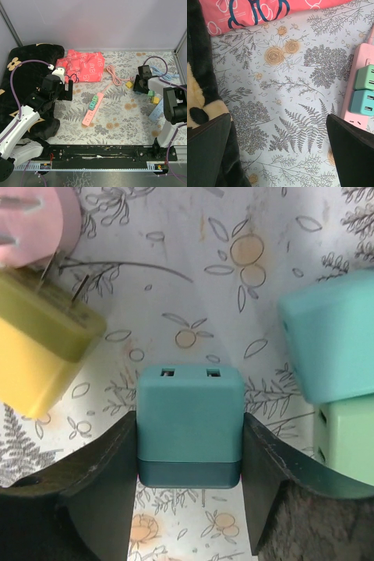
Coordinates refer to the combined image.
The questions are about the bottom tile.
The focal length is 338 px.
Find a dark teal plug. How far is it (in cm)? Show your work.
Location: (189, 414)
Edges: (190, 365), (190, 488)
Size in the image = 488 - 365 = 123 px
True size ≈ 4.8 cm
Distance = focal length × true size / size in the image = 338 × 4.8 / 123 = 13.2 cm
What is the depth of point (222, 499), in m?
0.169
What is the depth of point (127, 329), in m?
0.142
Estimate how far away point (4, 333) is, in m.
0.118
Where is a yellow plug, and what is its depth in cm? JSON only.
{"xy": [25, 344], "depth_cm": 11.8}
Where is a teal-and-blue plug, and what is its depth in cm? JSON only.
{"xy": [357, 330], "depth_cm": 10.8}
